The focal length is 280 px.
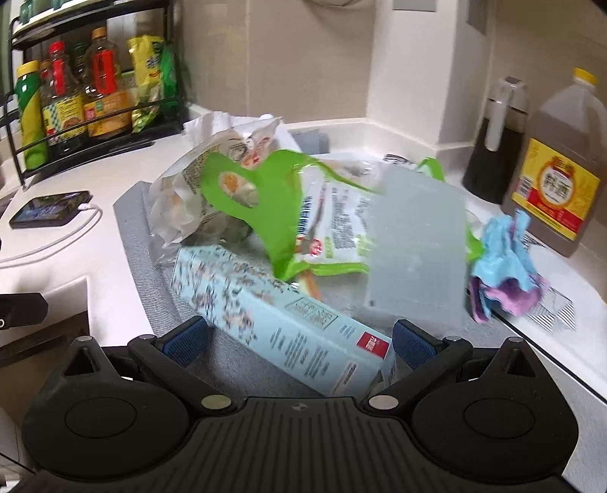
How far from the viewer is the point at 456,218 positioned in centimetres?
16.4

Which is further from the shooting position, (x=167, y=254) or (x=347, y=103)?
(x=347, y=103)

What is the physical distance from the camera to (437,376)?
6.5 centimetres

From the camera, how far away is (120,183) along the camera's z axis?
0.365 m

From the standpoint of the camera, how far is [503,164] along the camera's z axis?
0.319m

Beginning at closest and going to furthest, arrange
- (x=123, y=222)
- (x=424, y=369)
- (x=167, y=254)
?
1. (x=424, y=369)
2. (x=167, y=254)
3. (x=123, y=222)

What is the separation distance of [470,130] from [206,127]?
425 mm

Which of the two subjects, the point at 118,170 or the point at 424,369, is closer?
the point at 424,369

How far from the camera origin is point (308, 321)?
0.411 ft

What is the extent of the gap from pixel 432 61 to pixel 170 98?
50.1 centimetres

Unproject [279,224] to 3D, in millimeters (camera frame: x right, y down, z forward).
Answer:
(-15, -20, 198)

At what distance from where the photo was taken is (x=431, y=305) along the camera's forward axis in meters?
0.143

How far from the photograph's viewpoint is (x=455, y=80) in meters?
0.307

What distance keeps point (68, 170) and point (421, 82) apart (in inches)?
27.12

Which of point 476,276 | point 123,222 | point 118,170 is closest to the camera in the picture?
point 476,276

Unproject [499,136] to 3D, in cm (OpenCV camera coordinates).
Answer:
(26.8, -15.8, 29.1)

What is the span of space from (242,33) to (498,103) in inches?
13.73

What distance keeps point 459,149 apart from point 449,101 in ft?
0.313

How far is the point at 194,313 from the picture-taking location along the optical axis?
6.64 inches

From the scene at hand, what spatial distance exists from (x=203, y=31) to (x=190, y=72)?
133 millimetres

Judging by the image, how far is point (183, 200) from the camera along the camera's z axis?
0.532 ft

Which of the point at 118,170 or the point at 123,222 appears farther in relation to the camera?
the point at 118,170

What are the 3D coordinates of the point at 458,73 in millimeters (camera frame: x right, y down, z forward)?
(228, -260, 303)
